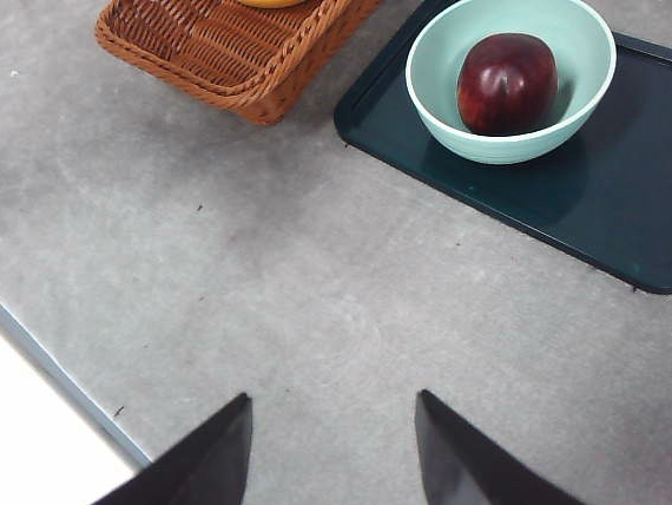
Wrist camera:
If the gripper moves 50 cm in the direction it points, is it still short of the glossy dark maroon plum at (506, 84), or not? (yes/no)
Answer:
No
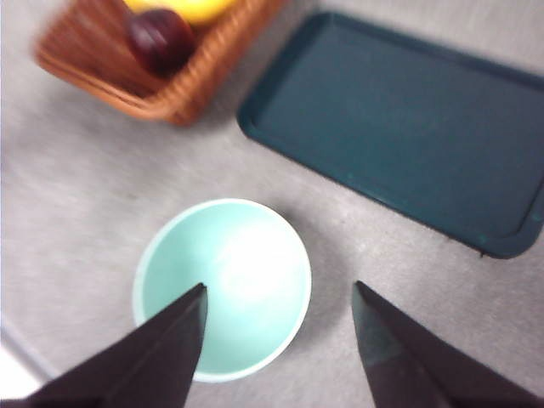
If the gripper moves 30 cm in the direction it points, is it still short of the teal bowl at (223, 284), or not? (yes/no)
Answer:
No
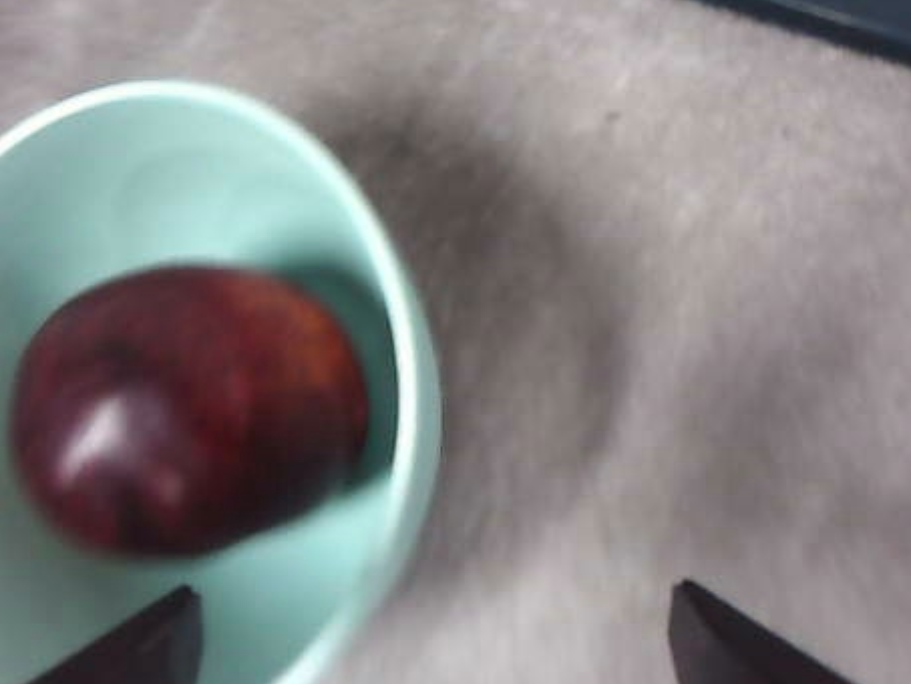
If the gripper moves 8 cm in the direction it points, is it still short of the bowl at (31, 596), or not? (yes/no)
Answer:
No
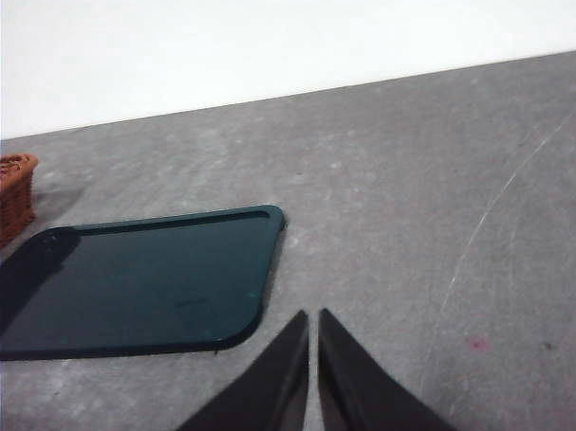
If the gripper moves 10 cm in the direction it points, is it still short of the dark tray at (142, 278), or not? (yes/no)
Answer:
Yes
